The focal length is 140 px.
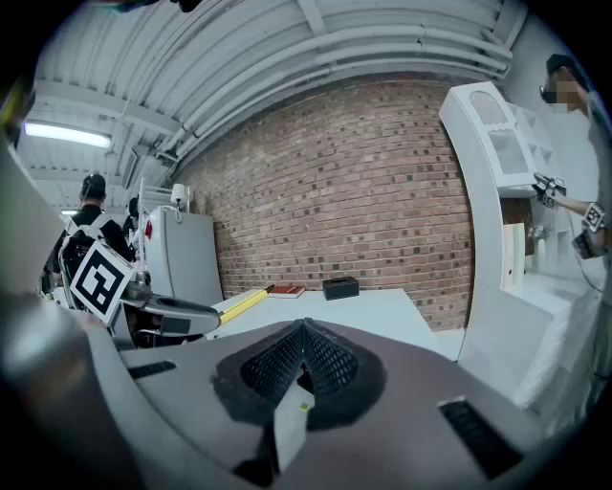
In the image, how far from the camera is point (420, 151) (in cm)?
70.8

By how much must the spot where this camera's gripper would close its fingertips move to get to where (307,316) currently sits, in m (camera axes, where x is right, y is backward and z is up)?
(0.015, -0.536, -0.279)

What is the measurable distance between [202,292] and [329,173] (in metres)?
1.454

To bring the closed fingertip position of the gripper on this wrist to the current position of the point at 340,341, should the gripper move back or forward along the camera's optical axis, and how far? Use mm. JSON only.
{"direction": "back", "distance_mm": 36}

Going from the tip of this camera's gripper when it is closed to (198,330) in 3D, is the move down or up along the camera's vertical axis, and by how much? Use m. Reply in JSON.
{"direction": "down", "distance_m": 0.055}

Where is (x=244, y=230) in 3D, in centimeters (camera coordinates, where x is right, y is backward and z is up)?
(-55.1, -123.6, 14.2)

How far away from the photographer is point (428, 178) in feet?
2.316

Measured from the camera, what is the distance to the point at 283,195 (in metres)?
1.080

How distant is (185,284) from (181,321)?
1.234 meters

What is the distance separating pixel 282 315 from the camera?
0.679m

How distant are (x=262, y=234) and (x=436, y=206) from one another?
1270 millimetres

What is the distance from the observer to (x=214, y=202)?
4.580 feet

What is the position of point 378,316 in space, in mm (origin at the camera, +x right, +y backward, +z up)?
(305, -537, -297)

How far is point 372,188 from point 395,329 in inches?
31.60

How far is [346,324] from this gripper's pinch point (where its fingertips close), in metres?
0.517

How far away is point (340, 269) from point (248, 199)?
3.217ft

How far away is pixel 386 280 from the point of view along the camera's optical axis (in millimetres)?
839

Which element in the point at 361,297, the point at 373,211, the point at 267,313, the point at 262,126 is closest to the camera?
the point at 267,313

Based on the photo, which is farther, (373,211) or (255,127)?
(255,127)

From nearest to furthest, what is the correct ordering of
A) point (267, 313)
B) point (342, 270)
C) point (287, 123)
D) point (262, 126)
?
point (267, 313) < point (342, 270) < point (287, 123) < point (262, 126)

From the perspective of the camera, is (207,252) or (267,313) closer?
(267,313)

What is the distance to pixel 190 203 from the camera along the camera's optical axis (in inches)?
63.44

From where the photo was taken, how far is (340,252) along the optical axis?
0.942 metres

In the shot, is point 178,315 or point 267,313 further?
point 267,313

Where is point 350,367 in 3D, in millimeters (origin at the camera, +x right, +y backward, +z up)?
(21, -55, -58)

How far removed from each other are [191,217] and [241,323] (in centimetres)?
106.5

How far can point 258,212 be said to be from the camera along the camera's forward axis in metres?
1.171
